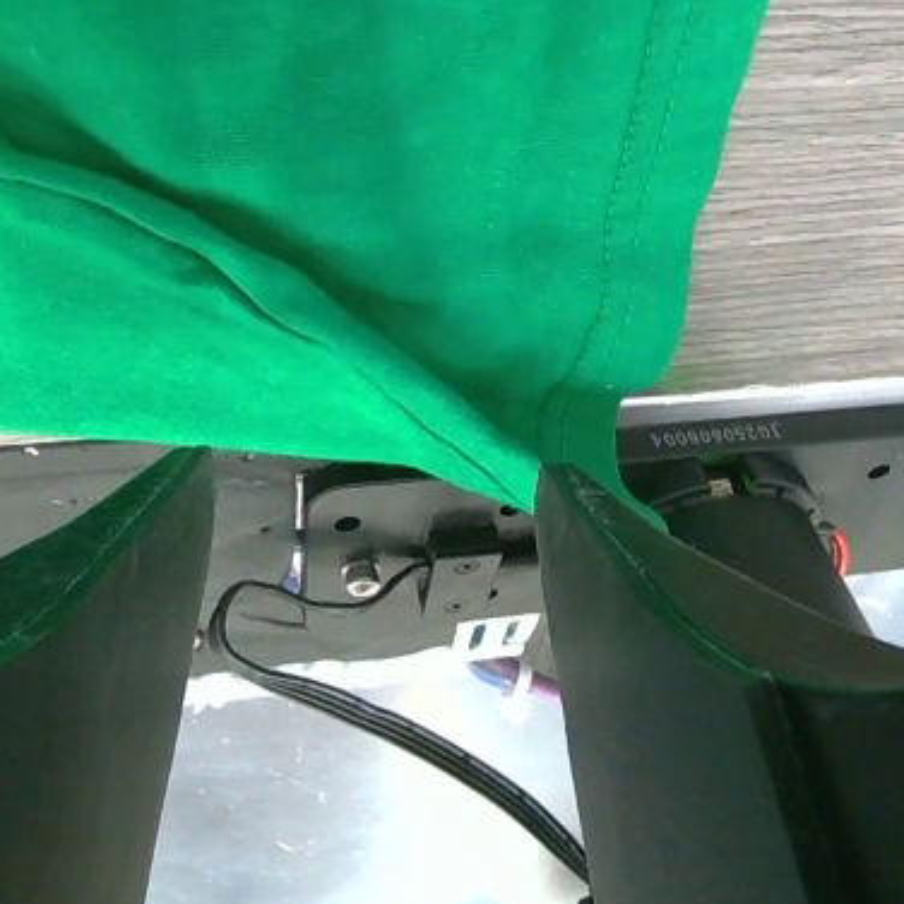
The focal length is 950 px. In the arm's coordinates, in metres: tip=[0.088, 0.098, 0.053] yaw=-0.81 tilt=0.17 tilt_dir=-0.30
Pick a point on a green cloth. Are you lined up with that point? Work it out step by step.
Green cloth: at (232, 116)
Going straight down, the gripper lands at: (351, 359)
Gap right in the picture ≈ -0.016 m
Gap up in the picture ≈ 0.044 m
Picture right, in the arm's axes = (cos(yaw), sin(yaw)) = (cos(-0.81), sin(-0.81)) = (0.689, -0.724)
Picture up, in the arm's axes = (-sin(yaw), cos(yaw)) = (0.724, 0.689)
Move = gap right × picture right + gap up × picture up = -0.016 × (0.689, -0.724) + 0.044 × (0.724, 0.689) = (0.021, 0.042) m
Goal = tip + move = (0.088, 0.098) + (0.021, 0.042) = (0.109, 0.140) m
Length of the move = √(0.021² + 0.042²) = 0.047 m
Lined up (within 0.02 m)? 0.047 ≥ 0.02, so no
